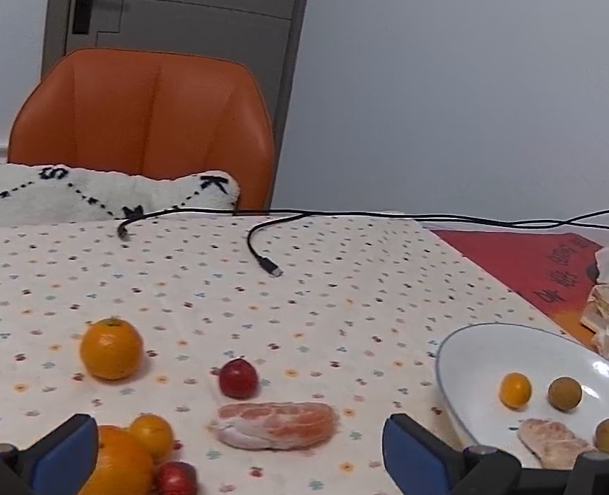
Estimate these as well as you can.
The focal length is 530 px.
Which is nearer in depth, the spot at <322, 99> or the spot at <458, 88>?
(A) the spot at <458, 88>
(B) the spot at <322, 99>
Answer:
A
How much further from the camera does the spot at <90, 8> appear to be than the spot at <40, 208>?
(A) 173.5 centimetres
(B) 108.3 centimetres
(C) 67.6 centimetres
(D) 277.9 centimetres
Answer:
C
i need the depth for the chair at <143, 136>
(A) 52.8 centimetres
(B) 93.7 centimetres
Answer:
B
